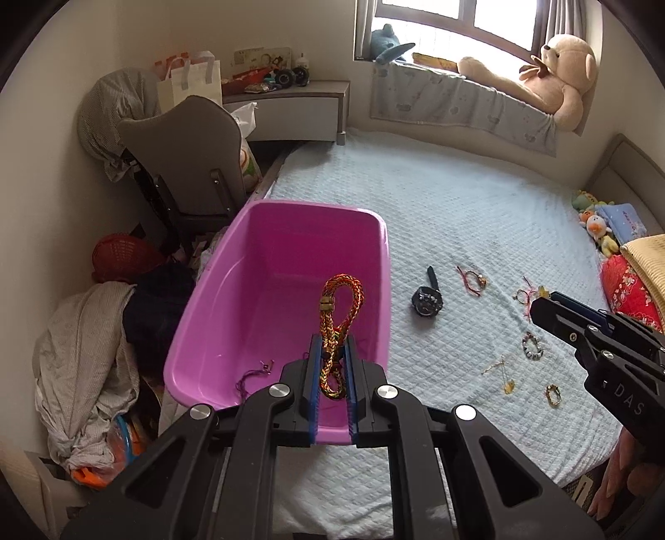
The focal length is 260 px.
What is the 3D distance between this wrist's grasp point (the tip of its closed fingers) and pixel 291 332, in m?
0.37

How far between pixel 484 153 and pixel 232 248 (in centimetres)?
142.8

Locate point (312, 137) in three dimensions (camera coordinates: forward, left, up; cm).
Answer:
(87.7, 7.9, 54.0)

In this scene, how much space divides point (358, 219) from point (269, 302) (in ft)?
0.82

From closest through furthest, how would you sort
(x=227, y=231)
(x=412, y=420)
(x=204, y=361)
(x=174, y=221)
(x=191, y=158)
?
(x=412, y=420) → (x=204, y=361) → (x=227, y=231) → (x=191, y=158) → (x=174, y=221)

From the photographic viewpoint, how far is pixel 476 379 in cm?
42.6

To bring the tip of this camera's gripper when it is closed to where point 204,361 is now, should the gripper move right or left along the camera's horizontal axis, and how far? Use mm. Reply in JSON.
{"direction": "left", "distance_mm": 182}

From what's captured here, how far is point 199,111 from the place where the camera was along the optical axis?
1.582ft

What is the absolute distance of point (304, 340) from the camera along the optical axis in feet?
1.55

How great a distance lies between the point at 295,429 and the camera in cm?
6.1

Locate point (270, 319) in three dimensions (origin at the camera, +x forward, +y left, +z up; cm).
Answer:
(49.5, 12.4, -8.3)

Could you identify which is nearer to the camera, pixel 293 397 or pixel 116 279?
pixel 293 397

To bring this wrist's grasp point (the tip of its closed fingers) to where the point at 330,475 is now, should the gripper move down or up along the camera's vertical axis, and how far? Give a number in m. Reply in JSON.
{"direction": "down", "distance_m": 0.284}

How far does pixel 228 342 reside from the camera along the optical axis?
39.5cm

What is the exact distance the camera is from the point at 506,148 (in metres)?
1.08

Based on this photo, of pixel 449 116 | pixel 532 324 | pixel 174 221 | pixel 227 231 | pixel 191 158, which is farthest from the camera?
pixel 449 116

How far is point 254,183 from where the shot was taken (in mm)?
886

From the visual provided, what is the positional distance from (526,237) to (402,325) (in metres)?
0.64

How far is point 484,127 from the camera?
1028mm

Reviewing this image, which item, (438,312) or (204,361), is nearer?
(204,361)

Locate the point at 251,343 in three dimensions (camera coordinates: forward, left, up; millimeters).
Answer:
(460, 156, -125)

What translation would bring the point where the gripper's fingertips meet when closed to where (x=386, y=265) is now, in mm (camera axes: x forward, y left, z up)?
(223, -76, 52)

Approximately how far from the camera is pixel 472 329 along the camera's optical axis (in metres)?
0.50

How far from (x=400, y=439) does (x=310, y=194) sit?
0.77 metres

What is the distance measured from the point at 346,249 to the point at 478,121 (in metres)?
1.21

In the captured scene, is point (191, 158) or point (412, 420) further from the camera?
point (191, 158)

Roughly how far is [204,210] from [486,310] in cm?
98.1
